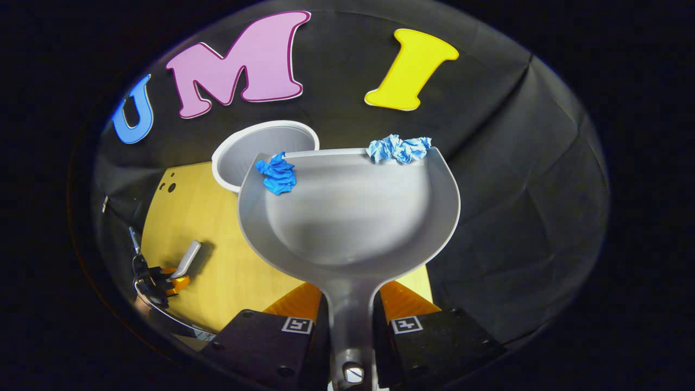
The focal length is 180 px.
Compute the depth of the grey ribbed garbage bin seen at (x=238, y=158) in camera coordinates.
It's roughly 34.8 cm from the lens.
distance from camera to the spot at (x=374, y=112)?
Around 38.1 cm.
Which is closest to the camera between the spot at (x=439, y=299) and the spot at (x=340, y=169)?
The spot at (x=340, y=169) sits closer.
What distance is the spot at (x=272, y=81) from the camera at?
Somewhere near 25.3 cm.
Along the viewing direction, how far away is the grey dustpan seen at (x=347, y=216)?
Around 16.7 cm.
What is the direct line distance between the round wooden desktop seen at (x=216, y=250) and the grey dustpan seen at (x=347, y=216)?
They're about 46.6 cm apart.
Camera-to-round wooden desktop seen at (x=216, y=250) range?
Approximately 38.0 cm.
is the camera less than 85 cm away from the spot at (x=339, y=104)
Yes.
